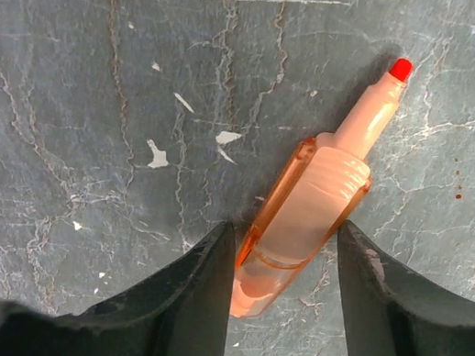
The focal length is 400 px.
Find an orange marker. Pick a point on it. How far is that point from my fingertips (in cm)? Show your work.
Where the fingertips would meet: pixel (285, 225), depth ≈ 14.9 cm
Orange marker: pixel (313, 202), depth ≈ 12.8 cm
Forward = object depth − fingertip depth = 12.8 − 14.9 = -2.1 cm
Right of the fingertips ≈ 0.9 cm
Down from the fingertips ≈ -1.0 cm
Total distance = √(forward² + right² + down²) = √((-2.1)² + 0.9² + (-1.0)²) = 2.5 cm
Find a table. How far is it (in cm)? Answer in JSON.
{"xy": [33, 92], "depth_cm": 12.0}
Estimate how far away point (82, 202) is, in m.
0.143
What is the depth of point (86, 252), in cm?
15.6
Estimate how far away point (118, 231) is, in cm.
15.1
